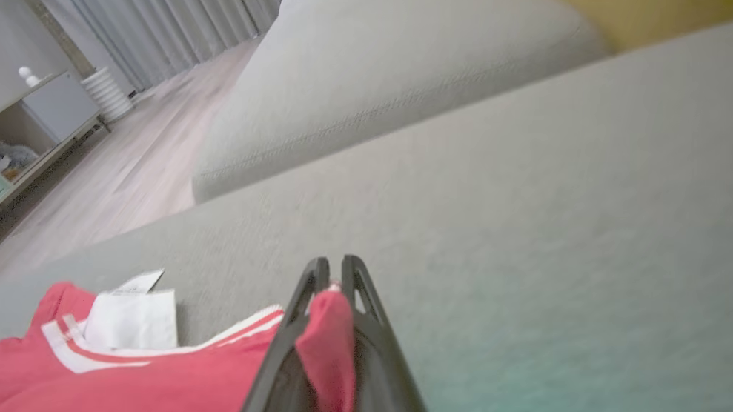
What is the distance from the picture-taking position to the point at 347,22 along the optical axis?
2.129ft

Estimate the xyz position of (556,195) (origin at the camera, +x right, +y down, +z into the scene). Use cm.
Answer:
(8.7, -0.4, 17.8)

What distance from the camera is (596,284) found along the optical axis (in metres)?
0.136

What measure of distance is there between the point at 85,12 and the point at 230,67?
1627 mm

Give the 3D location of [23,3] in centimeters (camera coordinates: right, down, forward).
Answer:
(-255.0, -153.1, 252.5)

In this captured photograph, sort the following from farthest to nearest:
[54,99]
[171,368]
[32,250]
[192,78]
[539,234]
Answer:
[192,78] > [54,99] > [32,250] > [539,234] > [171,368]

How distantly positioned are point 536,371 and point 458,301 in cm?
3.7

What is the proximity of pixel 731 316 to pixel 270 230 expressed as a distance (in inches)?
8.27

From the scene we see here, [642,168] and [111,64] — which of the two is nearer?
[642,168]

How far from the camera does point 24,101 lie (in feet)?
6.505

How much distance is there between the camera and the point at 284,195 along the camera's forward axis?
0.880 ft

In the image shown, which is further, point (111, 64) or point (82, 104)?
point (111, 64)

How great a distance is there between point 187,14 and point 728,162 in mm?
3788

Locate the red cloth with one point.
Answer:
[78,402]

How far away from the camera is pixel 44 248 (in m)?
1.397

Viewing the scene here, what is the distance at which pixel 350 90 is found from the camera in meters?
0.465

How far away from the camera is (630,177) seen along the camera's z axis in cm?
17.3

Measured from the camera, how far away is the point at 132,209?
1.359 metres
